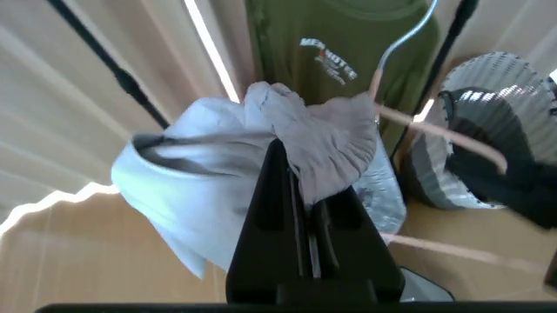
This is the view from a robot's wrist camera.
Question: Range to the spot at pixel (x=494, y=113)? Use a full sentence.
Answer: From the viewpoint of this photo, the spot at pixel (x=494, y=113) is 1044 millimeters away.

Question: Range to the spot at pixel (x=438, y=219)? Use a full sentence.
Answer: From the viewpoint of this photo, the spot at pixel (x=438, y=219) is 1131 millimeters away.

Question: Range to the spot at pixel (x=459, y=106)? Use a full sentence.
Answer: From the viewpoint of this photo, the spot at pixel (x=459, y=106) is 1100 millimeters away.

Question: Range to the spot at pixel (x=525, y=49)? Use a full sentence.
Answer: From the viewpoint of this photo, the spot at pixel (x=525, y=49) is 1042 millimeters away.

Question: Range to the spot at pixel (x=491, y=223)? Use a full sentence.
Answer: From the viewpoint of this photo, the spot at pixel (x=491, y=223) is 1099 millimeters away.

Question: Range to the spot at pixel (x=194, y=41)? Use a full sentence.
Answer: From the viewpoint of this photo, the spot at pixel (x=194, y=41) is 740 millimeters away.

Question: Between the spot at pixel (x=494, y=113) and the spot at pixel (x=194, y=41), how far is it? Use a full sentence.
Answer: distance from the spot at pixel (x=194, y=41) to the spot at pixel (x=494, y=113) is roughly 1081 millimeters

Question: What is the depth value of the spot at pixel (x=95, y=236)? Use a full sentence.
Answer: Relative to the camera, the spot at pixel (x=95, y=236) sits at a depth of 1392 millimeters.

